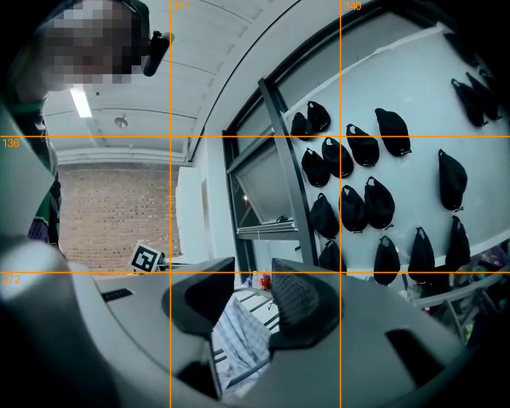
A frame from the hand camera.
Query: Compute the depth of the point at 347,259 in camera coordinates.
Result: about 0.57 m
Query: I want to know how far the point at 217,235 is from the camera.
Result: about 1.33 m
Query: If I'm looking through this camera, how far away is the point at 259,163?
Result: about 1.30 m
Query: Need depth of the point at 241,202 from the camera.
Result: about 1.55 m
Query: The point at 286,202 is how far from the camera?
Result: about 1.17 m
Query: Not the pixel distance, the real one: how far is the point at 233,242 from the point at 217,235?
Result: about 0.21 m
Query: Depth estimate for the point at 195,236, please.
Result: about 1.20 m
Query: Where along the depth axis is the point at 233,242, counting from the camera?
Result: about 1.42 m
